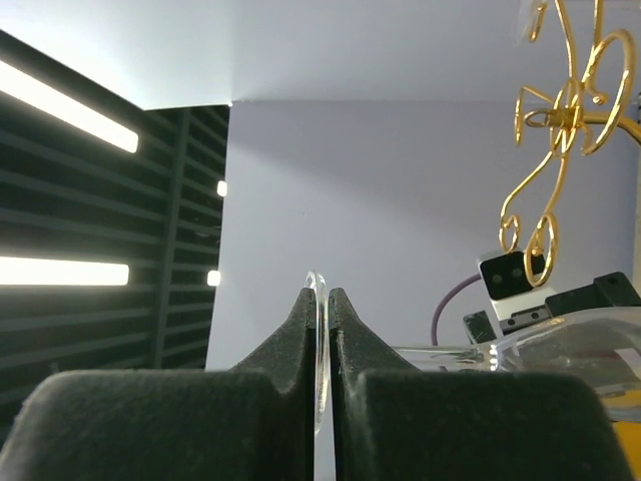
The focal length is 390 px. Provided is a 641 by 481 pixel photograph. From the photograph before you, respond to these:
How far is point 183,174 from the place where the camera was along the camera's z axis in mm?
2792

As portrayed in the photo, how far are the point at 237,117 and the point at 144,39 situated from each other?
309mm

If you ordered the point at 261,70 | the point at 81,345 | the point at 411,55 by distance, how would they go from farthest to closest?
the point at 81,345
the point at 261,70
the point at 411,55

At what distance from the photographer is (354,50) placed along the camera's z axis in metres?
0.75

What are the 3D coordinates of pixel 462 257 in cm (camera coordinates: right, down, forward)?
(30.5, 2.5, 88.7)

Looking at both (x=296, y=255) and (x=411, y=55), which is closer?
(x=411, y=55)

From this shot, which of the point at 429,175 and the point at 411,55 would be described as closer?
the point at 411,55

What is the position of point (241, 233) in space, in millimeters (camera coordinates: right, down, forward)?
(-221, -31, 1018)

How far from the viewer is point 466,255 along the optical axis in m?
0.89

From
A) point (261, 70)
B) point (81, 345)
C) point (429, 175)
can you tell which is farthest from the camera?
point (81, 345)

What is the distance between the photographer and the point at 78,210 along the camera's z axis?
1986 millimetres

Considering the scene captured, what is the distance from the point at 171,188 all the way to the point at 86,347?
3.660 ft

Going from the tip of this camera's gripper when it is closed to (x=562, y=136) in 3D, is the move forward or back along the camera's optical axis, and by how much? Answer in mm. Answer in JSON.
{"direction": "forward", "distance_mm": 137}

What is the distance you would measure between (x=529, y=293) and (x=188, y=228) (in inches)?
112.15

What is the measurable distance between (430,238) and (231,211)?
507mm

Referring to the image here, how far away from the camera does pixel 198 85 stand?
948mm

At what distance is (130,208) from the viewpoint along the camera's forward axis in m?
2.33

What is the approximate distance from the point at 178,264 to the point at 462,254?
7.982 feet

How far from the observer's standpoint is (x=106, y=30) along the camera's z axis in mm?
745

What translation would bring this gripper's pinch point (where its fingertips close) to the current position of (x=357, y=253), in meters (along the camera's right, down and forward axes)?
(0.072, 0.001, 0.794)

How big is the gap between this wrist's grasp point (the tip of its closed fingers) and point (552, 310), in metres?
0.26

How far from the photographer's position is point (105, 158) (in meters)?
2.11

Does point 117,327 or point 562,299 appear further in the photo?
point 117,327

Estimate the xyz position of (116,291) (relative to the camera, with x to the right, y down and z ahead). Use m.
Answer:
(-1.252, 0.269, 2.320)

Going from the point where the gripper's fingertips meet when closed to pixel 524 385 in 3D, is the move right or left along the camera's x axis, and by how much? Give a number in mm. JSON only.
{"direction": "right", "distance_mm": 18}

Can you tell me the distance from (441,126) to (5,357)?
204.3 cm

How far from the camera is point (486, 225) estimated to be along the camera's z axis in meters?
0.88
